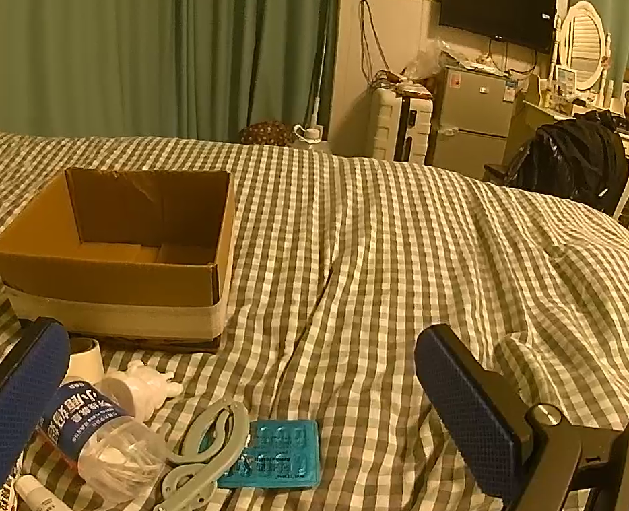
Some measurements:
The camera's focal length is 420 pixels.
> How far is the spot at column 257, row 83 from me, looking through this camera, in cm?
About 229 cm.
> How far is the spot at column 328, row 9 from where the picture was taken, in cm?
About 203 cm.
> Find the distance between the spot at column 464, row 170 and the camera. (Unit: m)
About 2.00 m.
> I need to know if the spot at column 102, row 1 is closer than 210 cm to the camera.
Yes.
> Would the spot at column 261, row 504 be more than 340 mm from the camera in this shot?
No.
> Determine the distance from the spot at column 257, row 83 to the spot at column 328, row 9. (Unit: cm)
About 61 cm.
